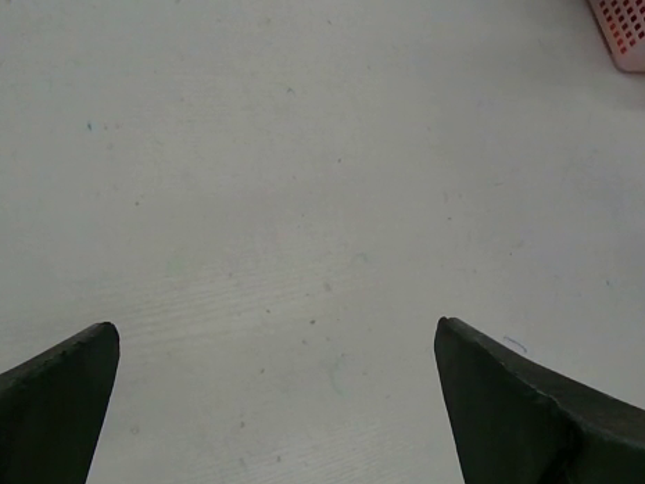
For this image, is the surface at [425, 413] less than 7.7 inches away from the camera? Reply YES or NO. NO
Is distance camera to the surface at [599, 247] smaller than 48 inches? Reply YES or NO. YES
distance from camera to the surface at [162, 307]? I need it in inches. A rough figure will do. 14 inches
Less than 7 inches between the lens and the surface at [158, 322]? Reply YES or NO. NO
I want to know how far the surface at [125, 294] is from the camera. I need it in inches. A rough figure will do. 13 inches
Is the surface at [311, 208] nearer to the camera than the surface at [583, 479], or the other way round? The surface at [583, 479]
